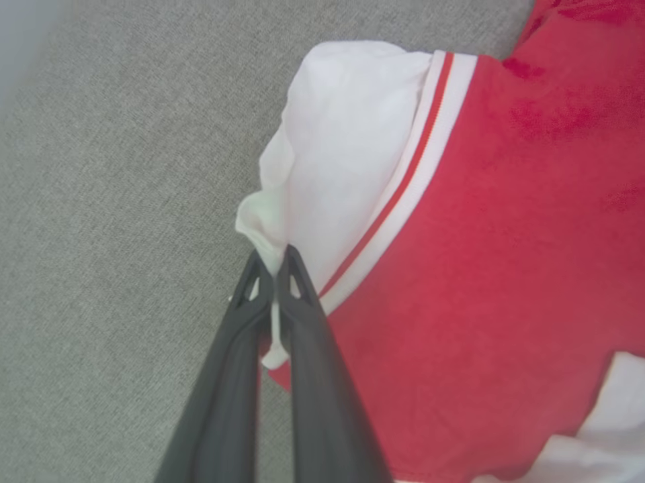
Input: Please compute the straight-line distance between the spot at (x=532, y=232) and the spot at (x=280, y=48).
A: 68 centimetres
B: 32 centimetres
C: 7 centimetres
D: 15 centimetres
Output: D: 15 centimetres
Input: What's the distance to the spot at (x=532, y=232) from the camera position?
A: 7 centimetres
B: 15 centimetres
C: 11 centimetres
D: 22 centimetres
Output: B: 15 centimetres
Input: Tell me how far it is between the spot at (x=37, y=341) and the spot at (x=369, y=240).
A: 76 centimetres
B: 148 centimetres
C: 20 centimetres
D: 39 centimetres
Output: C: 20 centimetres
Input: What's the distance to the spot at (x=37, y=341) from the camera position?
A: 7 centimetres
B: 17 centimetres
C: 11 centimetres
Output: B: 17 centimetres
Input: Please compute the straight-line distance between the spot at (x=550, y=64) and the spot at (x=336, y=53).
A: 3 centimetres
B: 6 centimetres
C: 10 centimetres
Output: C: 10 centimetres
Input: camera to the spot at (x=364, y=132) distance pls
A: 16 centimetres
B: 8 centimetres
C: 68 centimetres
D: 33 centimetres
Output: A: 16 centimetres
